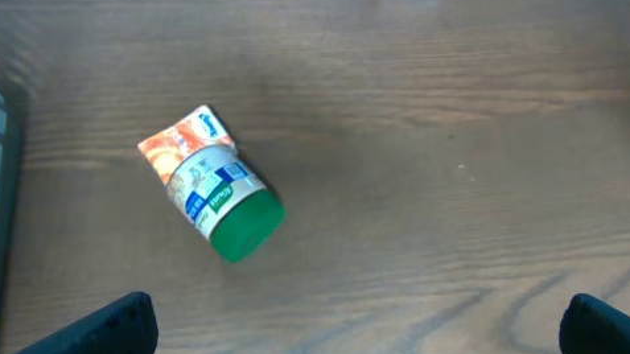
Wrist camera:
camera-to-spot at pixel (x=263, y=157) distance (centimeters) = 44
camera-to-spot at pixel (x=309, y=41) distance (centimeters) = 50
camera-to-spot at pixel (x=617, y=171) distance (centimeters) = 45
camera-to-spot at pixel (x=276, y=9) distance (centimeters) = 51
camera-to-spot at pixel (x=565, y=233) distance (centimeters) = 43
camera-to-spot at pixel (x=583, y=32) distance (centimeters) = 52
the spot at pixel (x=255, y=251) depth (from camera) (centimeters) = 41
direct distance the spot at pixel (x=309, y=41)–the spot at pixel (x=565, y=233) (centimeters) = 35
